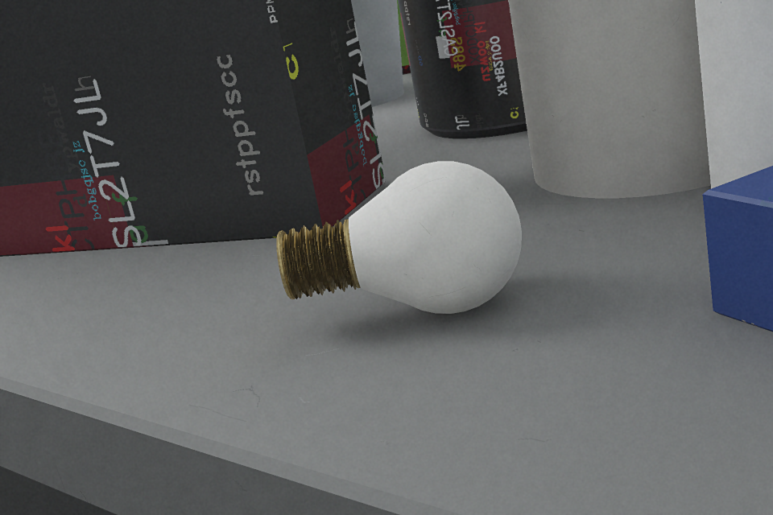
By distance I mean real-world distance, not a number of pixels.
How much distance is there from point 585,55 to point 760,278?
0.110 metres

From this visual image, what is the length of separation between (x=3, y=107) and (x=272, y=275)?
125 mm

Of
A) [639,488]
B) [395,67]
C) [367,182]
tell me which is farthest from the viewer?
[395,67]

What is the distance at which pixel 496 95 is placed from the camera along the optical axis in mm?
387

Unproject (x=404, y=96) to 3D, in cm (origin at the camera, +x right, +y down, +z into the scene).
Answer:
(1.0, -8.5, 52.6)

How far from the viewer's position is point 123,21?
12.14 inches

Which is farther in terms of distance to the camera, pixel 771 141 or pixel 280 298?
pixel 280 298

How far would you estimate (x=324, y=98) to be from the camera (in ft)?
1.038

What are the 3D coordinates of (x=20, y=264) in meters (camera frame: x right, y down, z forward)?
(-0.128, 0.002, 0.348)

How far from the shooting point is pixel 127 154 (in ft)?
1.071

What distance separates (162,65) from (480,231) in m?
0.143

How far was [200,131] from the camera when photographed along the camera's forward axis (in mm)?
313

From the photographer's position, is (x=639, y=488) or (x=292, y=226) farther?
(x=292, y=226)

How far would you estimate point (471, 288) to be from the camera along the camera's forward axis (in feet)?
0.712

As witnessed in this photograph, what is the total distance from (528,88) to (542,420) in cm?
15.2

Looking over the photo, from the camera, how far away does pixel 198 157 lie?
31.7 centimetres

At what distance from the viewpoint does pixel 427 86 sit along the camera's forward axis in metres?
0.403
